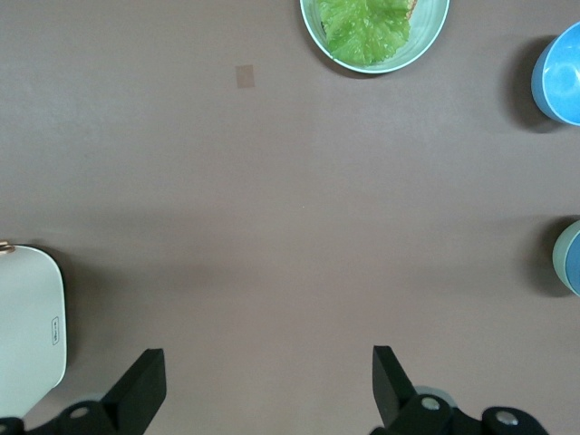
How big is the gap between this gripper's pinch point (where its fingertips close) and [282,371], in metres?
0.448

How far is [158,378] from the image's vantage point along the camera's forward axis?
0.471ft

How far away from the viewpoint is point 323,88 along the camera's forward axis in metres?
0.494

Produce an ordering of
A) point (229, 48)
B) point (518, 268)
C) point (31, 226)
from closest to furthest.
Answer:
point (229, 48) → point (31, 226) → point (518, 268)

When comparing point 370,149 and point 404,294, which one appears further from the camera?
point 404,294

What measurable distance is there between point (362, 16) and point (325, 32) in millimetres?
50

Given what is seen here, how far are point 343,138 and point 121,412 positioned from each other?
0.453m

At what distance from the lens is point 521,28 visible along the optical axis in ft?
1.607

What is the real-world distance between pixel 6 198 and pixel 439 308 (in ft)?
2.212

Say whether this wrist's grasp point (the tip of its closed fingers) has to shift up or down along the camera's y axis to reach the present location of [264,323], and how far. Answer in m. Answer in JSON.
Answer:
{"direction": "down", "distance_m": 0.099}

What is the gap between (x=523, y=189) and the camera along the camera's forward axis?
0.532 meters

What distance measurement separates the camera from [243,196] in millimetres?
518

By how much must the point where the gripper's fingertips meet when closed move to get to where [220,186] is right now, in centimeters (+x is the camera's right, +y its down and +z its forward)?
(-9.5, -11.4, 34.9)

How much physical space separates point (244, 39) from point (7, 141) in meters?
0.360

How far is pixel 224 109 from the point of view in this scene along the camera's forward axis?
0.493m

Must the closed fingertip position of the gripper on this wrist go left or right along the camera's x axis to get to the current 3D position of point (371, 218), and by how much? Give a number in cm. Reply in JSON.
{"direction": "right", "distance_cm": 12.9}

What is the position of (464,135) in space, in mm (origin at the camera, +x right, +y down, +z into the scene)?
(253, -127, 514)

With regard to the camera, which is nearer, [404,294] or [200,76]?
[200,76]

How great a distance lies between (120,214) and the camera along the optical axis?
0.514 m

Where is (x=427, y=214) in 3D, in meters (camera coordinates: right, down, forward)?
(0.205, -0.011, 0.534)

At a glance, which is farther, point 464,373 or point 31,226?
point 464,373

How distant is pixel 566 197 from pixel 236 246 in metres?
0.513

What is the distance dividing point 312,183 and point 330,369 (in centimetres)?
30.6

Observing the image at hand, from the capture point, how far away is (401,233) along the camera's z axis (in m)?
0.538

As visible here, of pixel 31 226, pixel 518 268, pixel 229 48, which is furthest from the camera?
pixel 518 268

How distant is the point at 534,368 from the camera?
1.938 ft

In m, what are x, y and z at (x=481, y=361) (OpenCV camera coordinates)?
(0.317, 0.234, 0.584)
